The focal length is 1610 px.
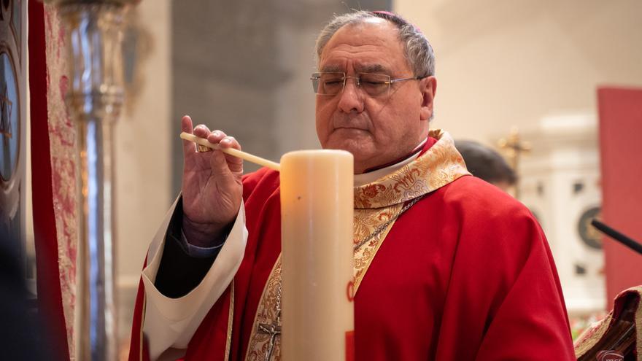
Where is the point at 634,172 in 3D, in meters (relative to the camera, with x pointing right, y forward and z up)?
(2.34, 12.06, 0.06)

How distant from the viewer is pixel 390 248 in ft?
15.7

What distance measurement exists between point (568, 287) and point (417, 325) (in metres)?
10.6

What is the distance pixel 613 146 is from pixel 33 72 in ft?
30.2

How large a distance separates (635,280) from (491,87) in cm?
516

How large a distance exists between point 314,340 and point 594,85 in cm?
1339

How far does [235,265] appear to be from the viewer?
4395mm

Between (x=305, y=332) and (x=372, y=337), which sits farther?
(x=372, y=337)

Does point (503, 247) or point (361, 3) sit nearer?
point (503, 247)

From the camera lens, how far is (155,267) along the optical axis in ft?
14.5

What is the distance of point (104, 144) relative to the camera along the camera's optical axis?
1931 millimetres

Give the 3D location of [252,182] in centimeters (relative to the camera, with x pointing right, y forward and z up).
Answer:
(-24, 558, -1)

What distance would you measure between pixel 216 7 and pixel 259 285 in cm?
1028

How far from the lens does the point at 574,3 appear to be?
16031 mm

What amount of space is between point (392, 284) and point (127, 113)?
10.8m

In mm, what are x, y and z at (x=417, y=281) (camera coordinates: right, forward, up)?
(269, 4492, -280)

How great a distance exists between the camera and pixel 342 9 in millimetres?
15242

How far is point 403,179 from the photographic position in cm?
502

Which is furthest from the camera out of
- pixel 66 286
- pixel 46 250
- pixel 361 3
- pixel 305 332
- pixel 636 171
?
pixel 361 3

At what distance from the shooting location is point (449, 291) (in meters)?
4.34

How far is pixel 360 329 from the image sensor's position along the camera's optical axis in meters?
4.43

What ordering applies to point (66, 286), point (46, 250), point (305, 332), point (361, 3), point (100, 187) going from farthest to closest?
1. point (361, 3)
2. point (66, 286)
3. point (46, 250)
4. point (305, 332)
5. point (100, 187)

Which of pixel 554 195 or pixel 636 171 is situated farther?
pixel 554 195
